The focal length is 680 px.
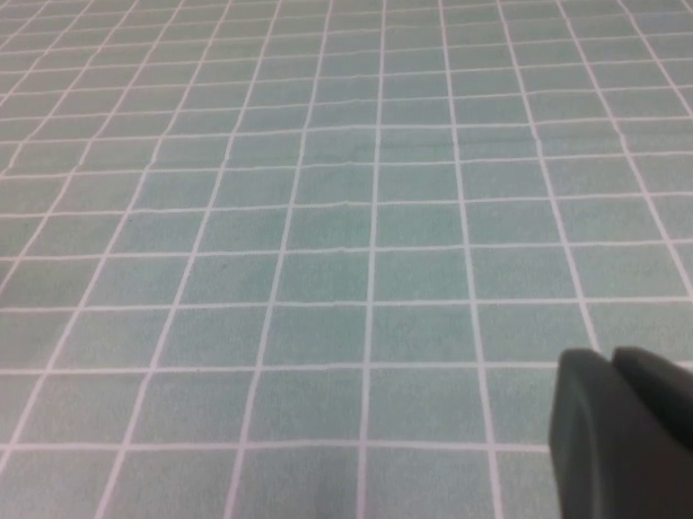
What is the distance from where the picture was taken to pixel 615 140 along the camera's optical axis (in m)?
0.42

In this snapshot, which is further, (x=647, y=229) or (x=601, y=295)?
(x=647, y=229)

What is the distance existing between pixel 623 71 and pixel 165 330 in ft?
1.21

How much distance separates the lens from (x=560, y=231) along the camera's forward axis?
0.36 meters

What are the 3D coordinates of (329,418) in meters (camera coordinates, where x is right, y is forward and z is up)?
(-0.007, 0.277, -0.065)

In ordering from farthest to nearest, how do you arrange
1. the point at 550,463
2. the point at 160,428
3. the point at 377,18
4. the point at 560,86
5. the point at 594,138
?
the point at 377,18, the point at 560,86, the point at 594,138, the point at 160,428, the point at 550,463

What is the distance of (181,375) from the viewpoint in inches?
11.84

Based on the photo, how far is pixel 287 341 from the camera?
31.1 cm

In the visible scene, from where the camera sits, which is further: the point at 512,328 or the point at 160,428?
the point at 512,328

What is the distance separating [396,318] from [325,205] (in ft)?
0.33

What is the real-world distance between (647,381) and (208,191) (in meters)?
0.34

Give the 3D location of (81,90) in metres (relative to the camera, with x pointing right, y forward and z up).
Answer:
(-0.209, 0.541, 0.133)

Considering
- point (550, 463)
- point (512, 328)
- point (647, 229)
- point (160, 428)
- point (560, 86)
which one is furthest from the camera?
point (560, 86)

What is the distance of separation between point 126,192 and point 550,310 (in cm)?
26.0

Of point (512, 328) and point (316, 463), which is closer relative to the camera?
point (316, 463)

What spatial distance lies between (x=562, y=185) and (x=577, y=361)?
0.979 feet

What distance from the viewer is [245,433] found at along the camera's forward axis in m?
0.27

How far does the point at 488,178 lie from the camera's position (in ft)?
1.32

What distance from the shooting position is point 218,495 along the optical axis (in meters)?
0.25

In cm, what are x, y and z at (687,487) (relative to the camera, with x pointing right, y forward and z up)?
(3.3, 6.6, -2.2)

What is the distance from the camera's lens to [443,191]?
15.52 inches

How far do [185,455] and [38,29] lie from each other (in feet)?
1.75

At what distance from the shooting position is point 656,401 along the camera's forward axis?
0.09 metres
